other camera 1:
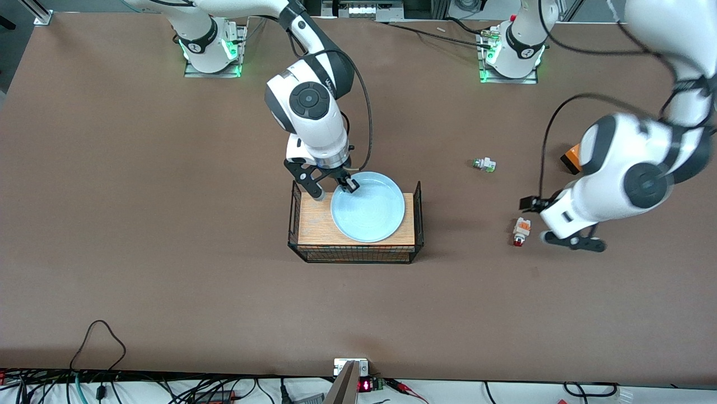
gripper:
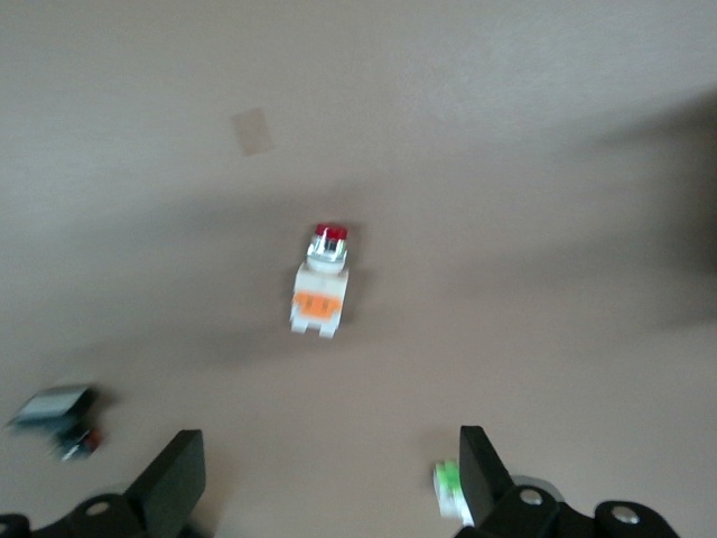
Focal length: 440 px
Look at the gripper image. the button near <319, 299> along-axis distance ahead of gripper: 15.6 cm.
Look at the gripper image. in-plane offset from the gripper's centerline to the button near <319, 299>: 2.1 cm to the left / 3.0 cm up.
